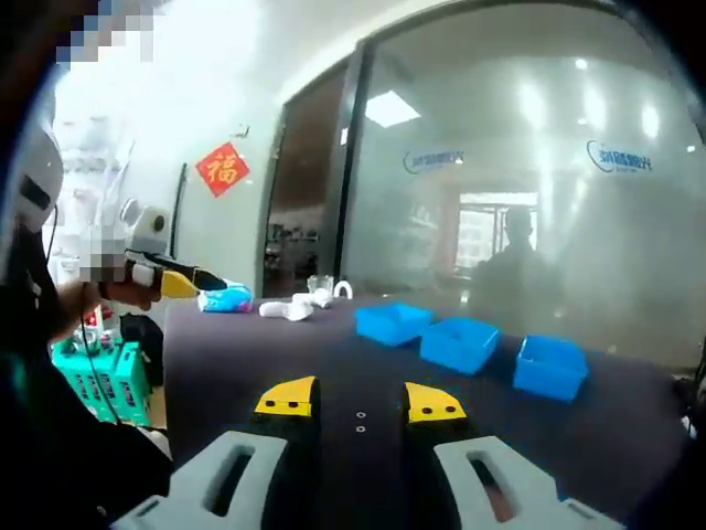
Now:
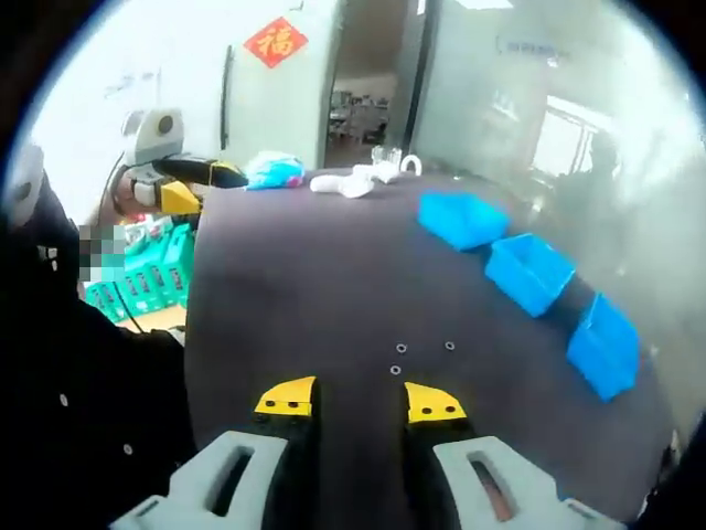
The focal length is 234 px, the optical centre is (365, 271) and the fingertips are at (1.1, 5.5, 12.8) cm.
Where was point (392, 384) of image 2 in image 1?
[360, 438]
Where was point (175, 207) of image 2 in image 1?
[177, 291]
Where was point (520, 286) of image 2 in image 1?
[453, 355]
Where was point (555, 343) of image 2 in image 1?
[498, 383]
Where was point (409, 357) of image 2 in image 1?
[369, 419]
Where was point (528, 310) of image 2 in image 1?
[466, 371]
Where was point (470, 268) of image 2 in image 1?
[407, 356]
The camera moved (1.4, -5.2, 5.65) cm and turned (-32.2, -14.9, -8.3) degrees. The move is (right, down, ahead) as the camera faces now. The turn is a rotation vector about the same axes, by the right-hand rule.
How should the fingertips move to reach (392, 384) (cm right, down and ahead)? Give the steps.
In image 1: (360, 438)
Lens distortion: too large to triangulate
Depth ~ 17.8 cm
Right of the camera ~ 2.2 cm
Down from the camera ~ 9.4 cm
From the fingertips = (right, down, depth) - fingertips = (2.2, 9.4, 17.8) - (1.1, 5.5, 12.8) = (1.1, 3.9, 5.0) cm
Is that point where the fingertips would close? no
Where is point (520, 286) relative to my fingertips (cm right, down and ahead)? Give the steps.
In image 1: (453, 355)
Lens distortion: too large to triangulate
Depth ~ 27.0 cm
Right of the camera ~ 21.2 cm
Down from the camera ~ 2.0 cm
From the fingertips = (right, down, depth) - fingertips = (21.2, 2.0, 27.0) - (1.1, 5.5, 12.8) = (20.1, -3.5, 14.2) cm
Is that point where the fingertips would close? no
